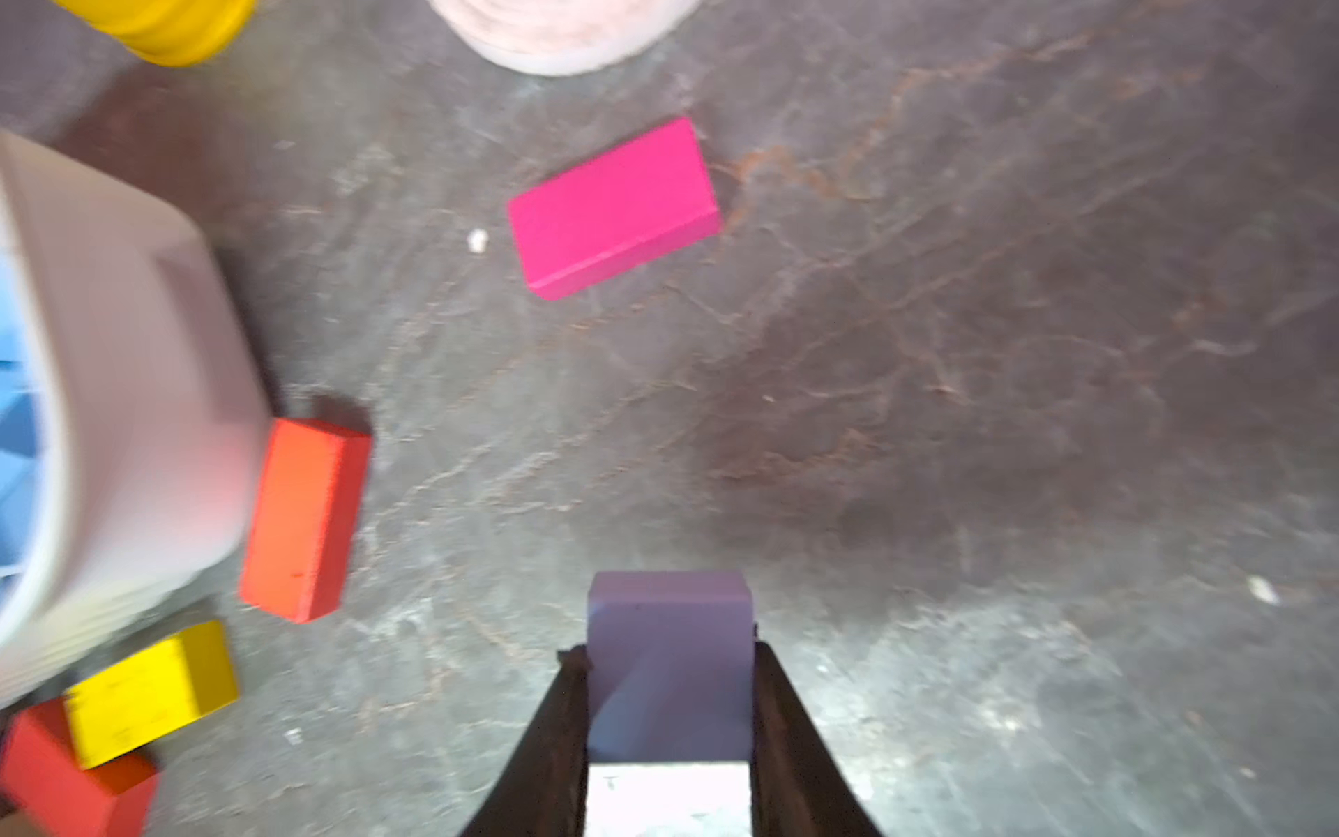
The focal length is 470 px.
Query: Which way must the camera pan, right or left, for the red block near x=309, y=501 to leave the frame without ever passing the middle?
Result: right
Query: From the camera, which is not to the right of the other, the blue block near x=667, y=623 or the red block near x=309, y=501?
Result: the red block
